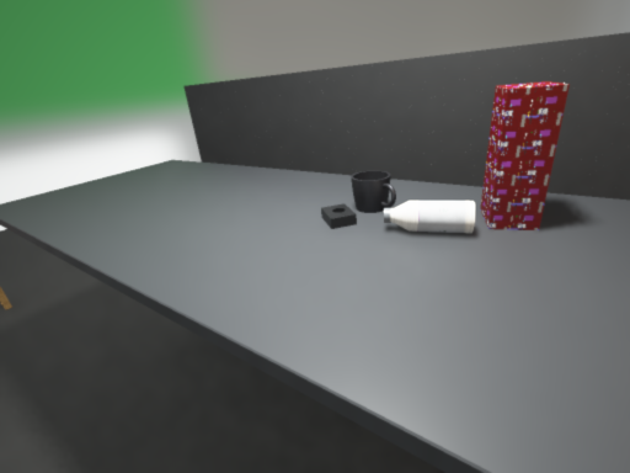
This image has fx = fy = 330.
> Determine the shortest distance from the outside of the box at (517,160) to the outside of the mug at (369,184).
About 0.18 m.
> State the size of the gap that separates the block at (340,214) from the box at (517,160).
About 0.26 m.
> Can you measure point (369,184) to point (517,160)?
About 0.28 m.
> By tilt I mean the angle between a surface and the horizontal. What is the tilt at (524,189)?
About 90 degrees.
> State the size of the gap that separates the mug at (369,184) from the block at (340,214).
About 0.03 m.
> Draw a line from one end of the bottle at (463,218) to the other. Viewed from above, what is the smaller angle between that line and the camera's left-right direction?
About 16 degrees.
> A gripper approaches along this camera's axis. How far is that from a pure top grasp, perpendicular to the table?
About 65 degrees.
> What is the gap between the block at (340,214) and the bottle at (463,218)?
About 0.06 m.
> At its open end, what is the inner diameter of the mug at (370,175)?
About 0.08 m.
